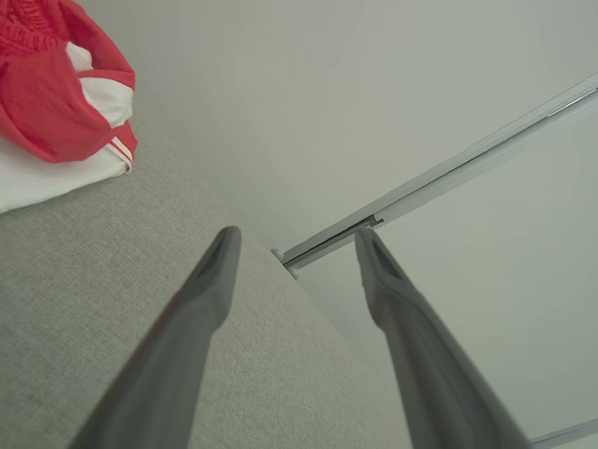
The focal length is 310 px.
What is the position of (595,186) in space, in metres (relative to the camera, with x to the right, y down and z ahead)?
(0.678, -0.087, 0.653)

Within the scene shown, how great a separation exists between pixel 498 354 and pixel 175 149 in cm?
104.0

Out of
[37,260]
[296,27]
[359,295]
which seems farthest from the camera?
[359,295]

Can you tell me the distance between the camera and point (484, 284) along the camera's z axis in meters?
0.80

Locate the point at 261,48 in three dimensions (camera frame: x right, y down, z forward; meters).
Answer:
(-0.073, -0.348, 0.595)

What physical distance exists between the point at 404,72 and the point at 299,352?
0.55 metres

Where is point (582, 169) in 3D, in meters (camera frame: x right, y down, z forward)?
(0.634, -0.123, 0.640)

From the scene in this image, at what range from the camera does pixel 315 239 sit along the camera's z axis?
78.6 cm

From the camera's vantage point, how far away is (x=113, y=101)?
20.4 cm

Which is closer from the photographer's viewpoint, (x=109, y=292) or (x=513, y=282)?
(x=109, y=292)

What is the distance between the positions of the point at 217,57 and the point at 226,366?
58.0cm

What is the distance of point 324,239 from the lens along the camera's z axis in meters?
0.78

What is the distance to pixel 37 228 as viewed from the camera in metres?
0.20

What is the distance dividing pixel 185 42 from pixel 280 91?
8.28 inches

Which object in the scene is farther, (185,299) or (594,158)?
(594,158)

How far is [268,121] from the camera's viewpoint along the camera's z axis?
65.8cm

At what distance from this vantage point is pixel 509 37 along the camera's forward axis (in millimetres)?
544

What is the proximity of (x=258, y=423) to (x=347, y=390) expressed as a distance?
206 mm

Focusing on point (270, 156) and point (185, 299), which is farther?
point (270, 156)

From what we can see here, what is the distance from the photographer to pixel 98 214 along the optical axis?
0.785 ft

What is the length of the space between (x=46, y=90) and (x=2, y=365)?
14.9 centimetres

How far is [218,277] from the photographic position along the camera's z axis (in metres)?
0.09

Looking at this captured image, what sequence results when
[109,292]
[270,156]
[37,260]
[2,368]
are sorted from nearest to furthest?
[2,368], [37,260], [109,292], [270,156]
